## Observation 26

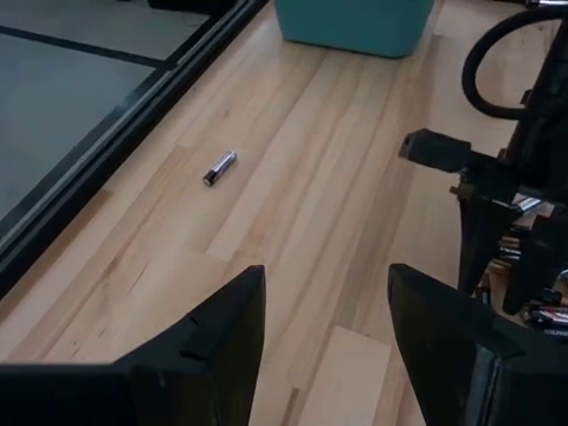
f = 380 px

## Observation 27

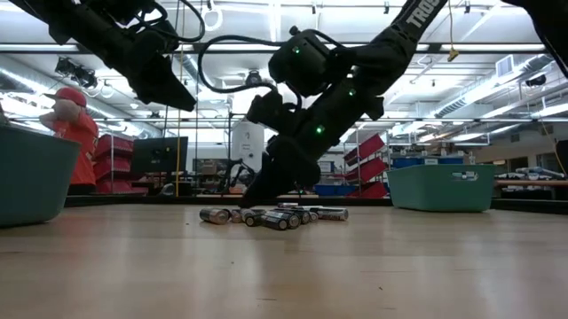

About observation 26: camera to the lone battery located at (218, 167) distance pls 0.364 metres
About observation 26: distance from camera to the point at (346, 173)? 0.362 metres
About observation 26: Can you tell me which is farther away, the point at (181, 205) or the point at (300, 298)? the point at (181, 205)
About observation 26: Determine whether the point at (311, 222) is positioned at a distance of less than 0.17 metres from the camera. no
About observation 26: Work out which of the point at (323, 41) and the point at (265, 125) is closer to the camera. the point at (265, 125)
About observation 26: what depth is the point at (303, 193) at 0.350 metres
